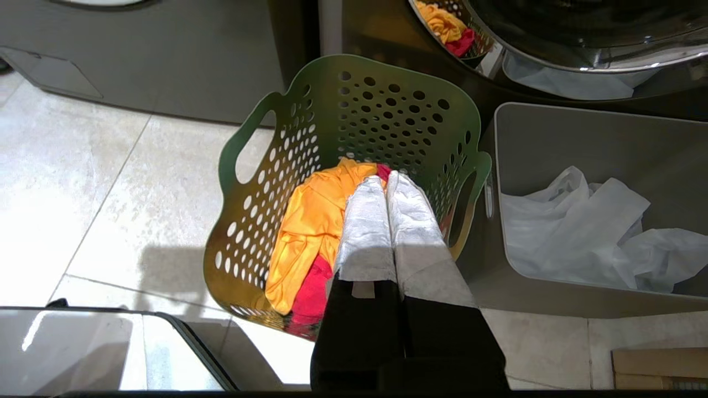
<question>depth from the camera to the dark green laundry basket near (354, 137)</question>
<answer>0.640 m</answer>
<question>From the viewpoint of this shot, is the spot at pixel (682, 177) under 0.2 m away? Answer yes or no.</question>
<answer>no</answer>
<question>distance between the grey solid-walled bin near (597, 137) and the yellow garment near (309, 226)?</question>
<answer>0.471 m</answer>
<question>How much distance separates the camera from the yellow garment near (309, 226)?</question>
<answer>0.609 m</answer>
